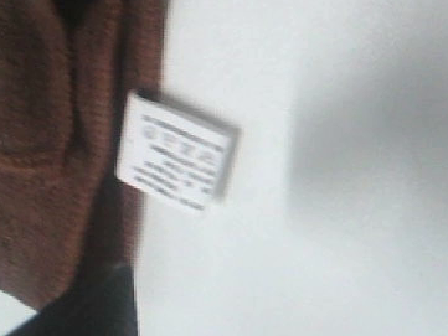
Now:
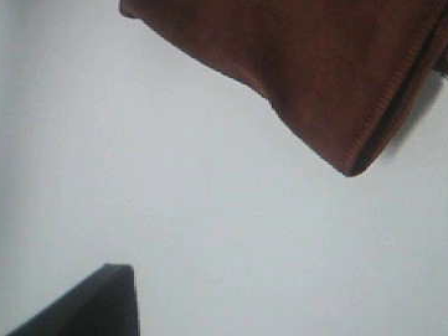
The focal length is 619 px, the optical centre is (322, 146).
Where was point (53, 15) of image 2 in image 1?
out of view
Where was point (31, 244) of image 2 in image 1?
out of view
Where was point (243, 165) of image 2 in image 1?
out of view
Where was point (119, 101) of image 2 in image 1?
out of view
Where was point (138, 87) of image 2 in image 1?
out of view
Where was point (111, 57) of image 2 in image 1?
out of view
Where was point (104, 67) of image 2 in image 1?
out of view
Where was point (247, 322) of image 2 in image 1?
out of view
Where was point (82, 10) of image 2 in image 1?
out of view
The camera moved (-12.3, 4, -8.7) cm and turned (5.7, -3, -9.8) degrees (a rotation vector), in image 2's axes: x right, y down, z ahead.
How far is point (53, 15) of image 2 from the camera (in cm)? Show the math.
Match in image 1: out of view, so can't triangulate
Estimated depth: about 38.7 cm
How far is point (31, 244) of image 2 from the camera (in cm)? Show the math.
Match in image 1: out of view, so can't triangulate
Estimated depth: about 43.4 cm
